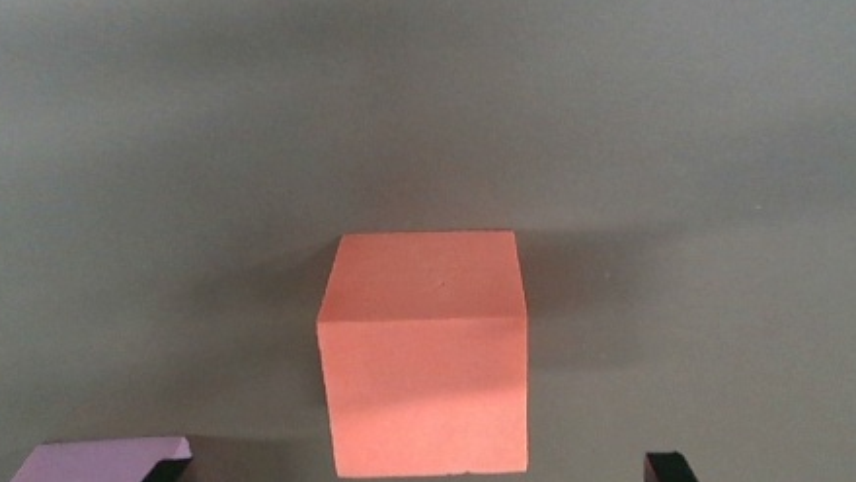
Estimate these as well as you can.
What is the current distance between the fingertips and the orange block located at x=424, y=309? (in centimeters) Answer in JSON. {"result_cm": 6.7}
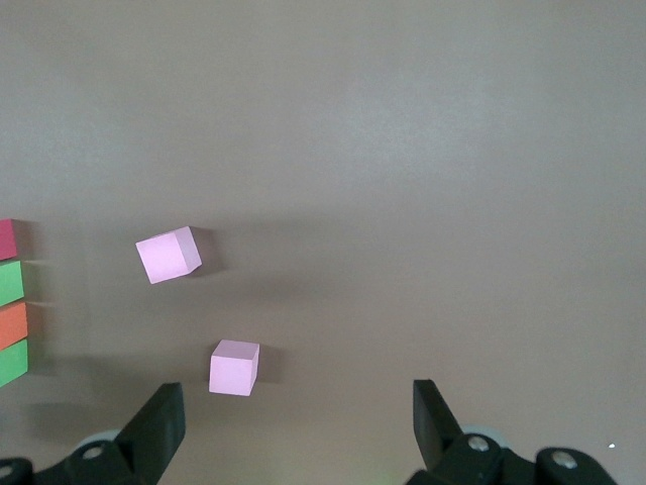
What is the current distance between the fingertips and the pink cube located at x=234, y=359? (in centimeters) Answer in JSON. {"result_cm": 44.7}
